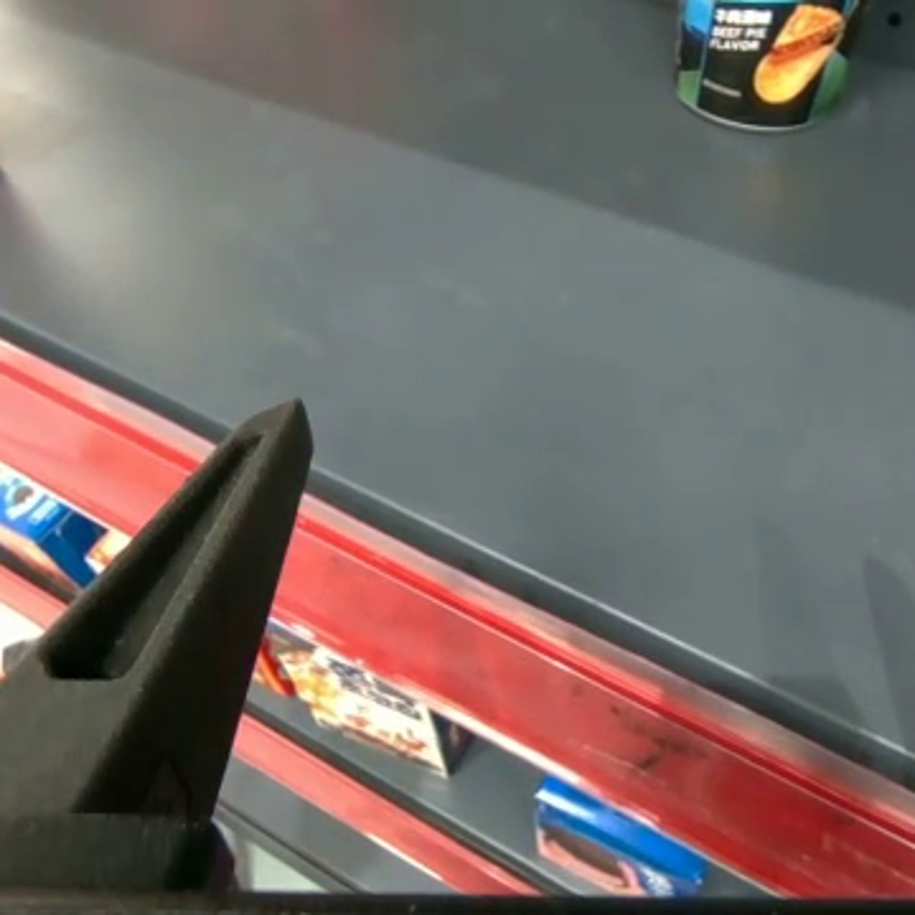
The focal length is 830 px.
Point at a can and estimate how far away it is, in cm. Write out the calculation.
Location: (763, 49)
Edge pixels: (679, 64), (847, 64)
Span in the image = 847 - 679 = 168 px
Real span: about 6.5 cm
Distance from the camera = focal length * real span / span in the image = 830 * 6.5 / 168 = 32.1 cm
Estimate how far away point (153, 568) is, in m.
0.088
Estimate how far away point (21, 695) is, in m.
0.072
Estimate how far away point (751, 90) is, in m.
0.316
